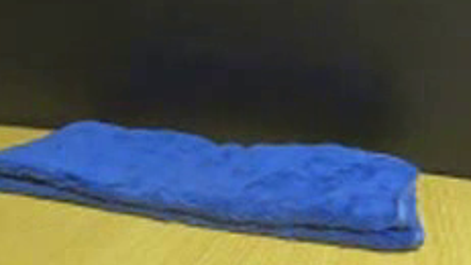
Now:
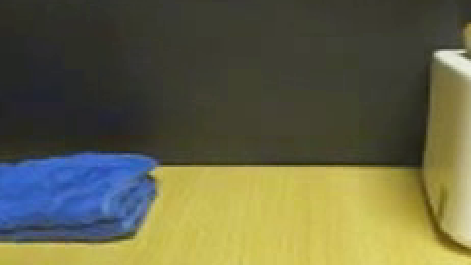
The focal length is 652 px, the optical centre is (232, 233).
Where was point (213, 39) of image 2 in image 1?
out of view
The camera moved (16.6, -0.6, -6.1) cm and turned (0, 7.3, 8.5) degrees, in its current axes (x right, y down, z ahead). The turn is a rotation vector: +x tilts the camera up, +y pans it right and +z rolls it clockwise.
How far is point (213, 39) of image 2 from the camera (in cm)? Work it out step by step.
Match in image 1: out of view, so can't triangulate
Estimated depth ≈ 60.3 cm
